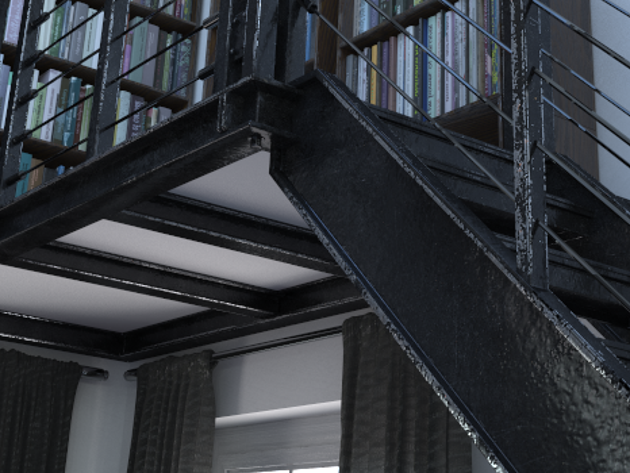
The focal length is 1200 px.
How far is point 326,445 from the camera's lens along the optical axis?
3331mm

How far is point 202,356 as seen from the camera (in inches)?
139

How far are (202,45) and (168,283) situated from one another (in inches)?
50.5

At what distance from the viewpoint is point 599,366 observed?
4.48 feet

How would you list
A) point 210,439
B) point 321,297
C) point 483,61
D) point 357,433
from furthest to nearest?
point 210,439, point 321,297, point 357,433, point 483,61

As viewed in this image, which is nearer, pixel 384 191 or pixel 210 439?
pixel 384 191

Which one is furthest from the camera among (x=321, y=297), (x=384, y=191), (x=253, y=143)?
(x=321, y=297)

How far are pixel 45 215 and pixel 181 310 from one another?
1.08 meters

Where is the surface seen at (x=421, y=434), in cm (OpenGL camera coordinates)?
(23, -43, -270)

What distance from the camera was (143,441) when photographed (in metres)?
3.67

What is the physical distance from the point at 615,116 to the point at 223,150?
967 millimetres

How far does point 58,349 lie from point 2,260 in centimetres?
112

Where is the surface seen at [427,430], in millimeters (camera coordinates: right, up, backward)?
(242, -414, -2670)

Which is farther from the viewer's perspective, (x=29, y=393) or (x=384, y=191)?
(x=29, y=393)

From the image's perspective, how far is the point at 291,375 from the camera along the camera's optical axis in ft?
10.9

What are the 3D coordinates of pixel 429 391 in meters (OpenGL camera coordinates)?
(0.25, -0.33, -2.70)

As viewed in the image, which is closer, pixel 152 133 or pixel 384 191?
pixel 384 191

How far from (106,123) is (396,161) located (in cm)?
92

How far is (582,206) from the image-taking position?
7.11 feet

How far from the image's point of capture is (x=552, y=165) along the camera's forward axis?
229cm

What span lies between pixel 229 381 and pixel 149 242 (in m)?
0.79

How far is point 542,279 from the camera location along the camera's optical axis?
1.49 metres

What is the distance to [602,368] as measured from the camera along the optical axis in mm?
1363
